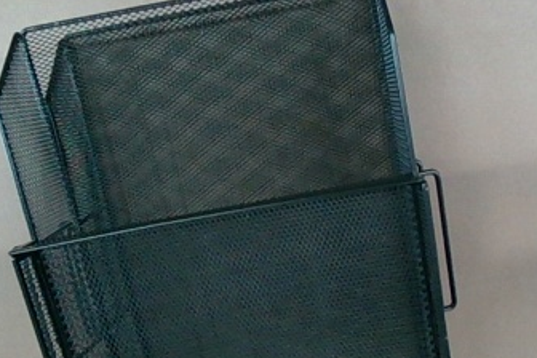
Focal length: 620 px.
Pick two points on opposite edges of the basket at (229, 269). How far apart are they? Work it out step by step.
Actual size ≈ 25.2 cm
Edges: (23, 290), (430, 218)
Size in pixels = sqrt((430 - 23)^2 + (290 - 218)^2) = 413 px
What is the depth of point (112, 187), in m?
0.503
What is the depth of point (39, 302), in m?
0.384
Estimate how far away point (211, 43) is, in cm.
48.0
